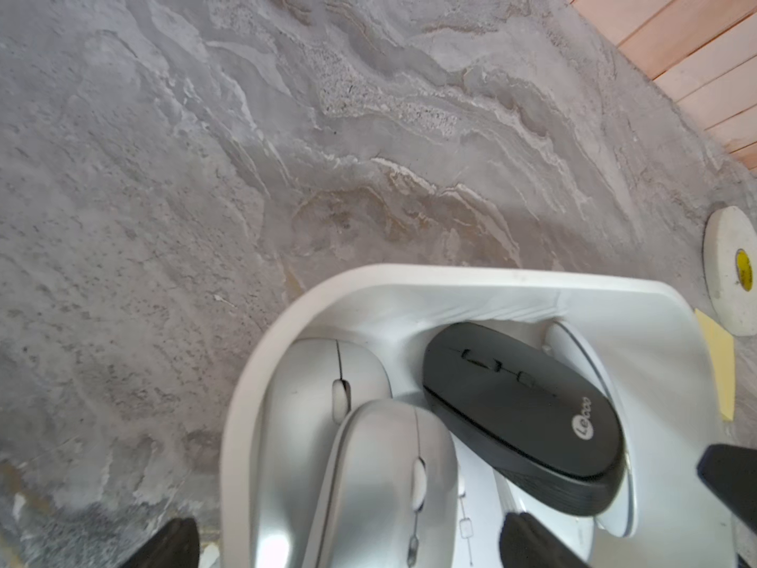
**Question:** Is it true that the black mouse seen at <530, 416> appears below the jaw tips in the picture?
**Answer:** No

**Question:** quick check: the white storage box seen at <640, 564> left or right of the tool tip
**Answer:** Right

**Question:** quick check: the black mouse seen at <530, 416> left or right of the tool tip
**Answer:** Right

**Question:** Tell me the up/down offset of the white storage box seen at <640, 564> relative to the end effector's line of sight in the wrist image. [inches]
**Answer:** 3.3 inches down

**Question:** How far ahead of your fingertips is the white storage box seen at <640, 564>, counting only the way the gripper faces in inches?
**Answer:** 1.6 inches

